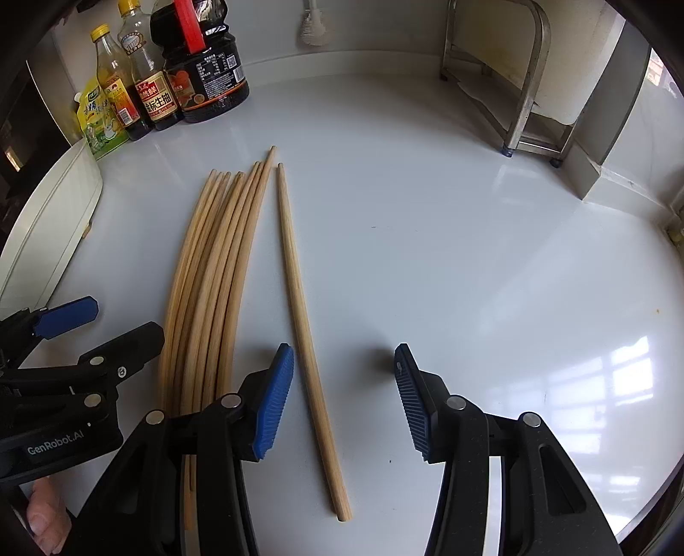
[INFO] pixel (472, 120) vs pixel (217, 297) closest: Pixel (217, 297).
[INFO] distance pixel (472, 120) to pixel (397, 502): 33.9 cm.
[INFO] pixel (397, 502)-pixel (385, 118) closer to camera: Pixel (397, 502).
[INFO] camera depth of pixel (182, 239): 16.8 cm.
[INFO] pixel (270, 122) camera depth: 23.1 cm.
